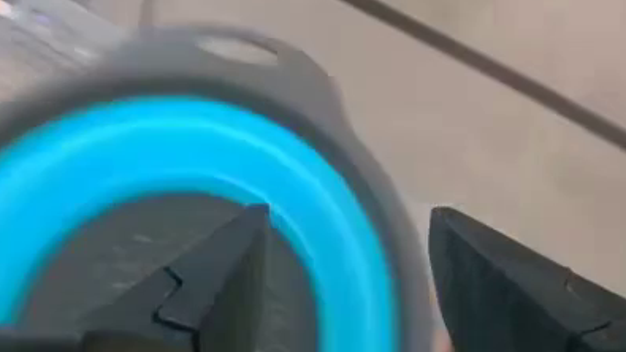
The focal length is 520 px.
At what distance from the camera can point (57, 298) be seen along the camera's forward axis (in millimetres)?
227

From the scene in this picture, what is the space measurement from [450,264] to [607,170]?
5.430 feet

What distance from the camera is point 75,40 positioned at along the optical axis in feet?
1.020

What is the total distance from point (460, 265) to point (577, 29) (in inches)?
75.72

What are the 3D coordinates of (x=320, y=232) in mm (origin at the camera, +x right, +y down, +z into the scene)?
(3, 23, 218)

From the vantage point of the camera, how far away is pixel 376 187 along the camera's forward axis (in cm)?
21.2

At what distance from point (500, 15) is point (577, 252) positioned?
31.90 inches

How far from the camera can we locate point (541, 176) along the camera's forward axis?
1.480m

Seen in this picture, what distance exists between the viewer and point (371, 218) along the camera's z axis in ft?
0.699

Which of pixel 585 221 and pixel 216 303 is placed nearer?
pixel 216 303

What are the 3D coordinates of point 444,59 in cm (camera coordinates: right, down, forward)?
(41.5, -36.9, 160.0)

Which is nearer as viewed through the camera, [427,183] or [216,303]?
[216,303]

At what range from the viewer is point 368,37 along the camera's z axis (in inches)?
62.99

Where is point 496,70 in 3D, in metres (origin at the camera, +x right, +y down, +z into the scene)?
(0.581, -0.334, 1.603)

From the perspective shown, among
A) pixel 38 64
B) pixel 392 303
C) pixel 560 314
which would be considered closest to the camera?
pixel 560 314

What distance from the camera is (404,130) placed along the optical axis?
1480 mm

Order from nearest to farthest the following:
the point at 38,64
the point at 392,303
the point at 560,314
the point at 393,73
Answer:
the point at 560,314 → the point at 392,303 → the point at 38,64 → the point at 393,73

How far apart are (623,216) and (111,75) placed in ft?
5.242

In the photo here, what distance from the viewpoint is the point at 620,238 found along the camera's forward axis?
1.445 metres

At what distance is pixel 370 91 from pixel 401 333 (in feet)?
4.460

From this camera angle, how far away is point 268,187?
0.735 feet

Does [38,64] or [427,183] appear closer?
[38,64]

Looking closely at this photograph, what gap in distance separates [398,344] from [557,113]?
156.5 cm
